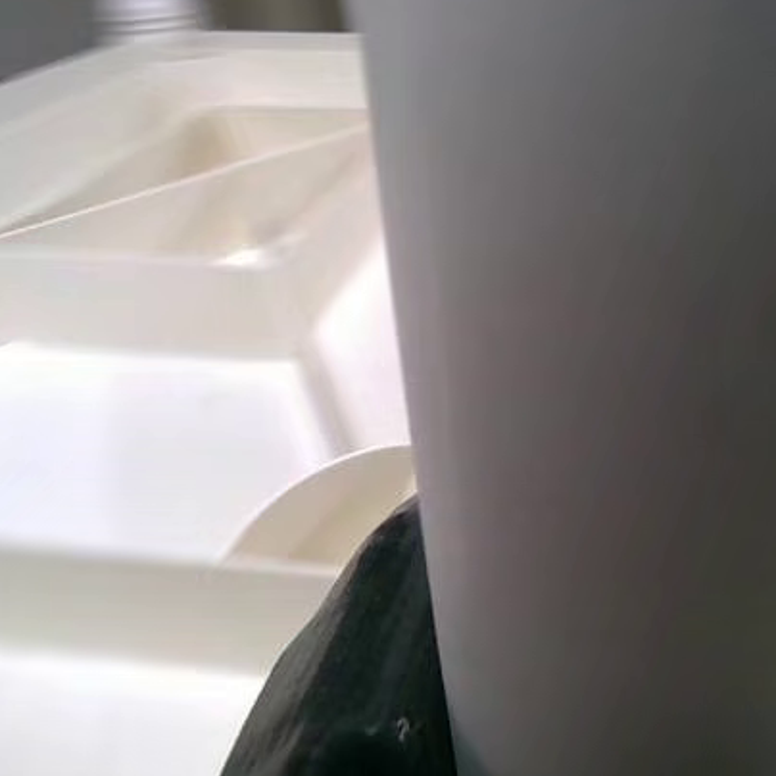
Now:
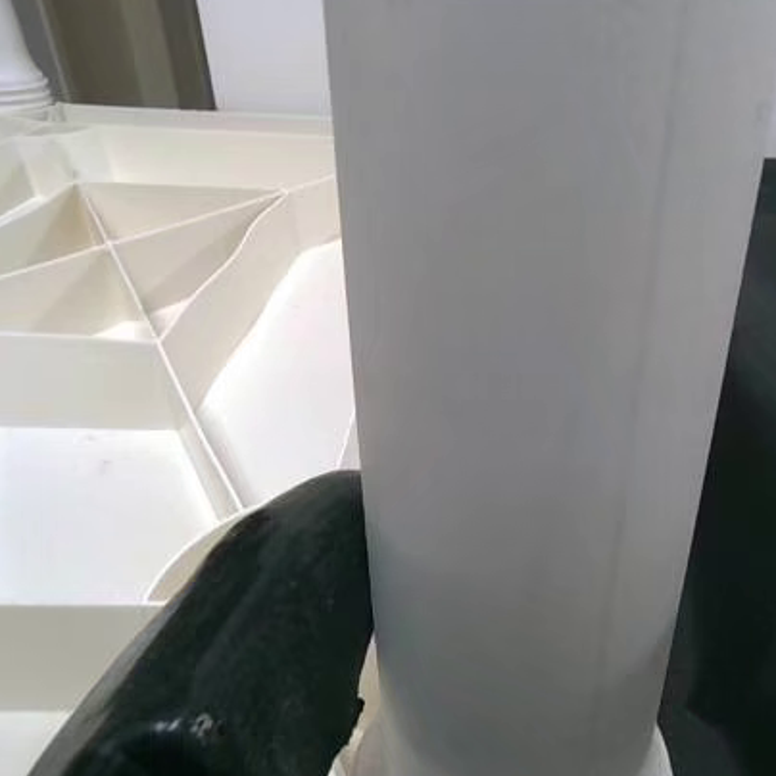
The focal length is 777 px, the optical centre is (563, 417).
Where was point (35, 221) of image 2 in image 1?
[165, 144]
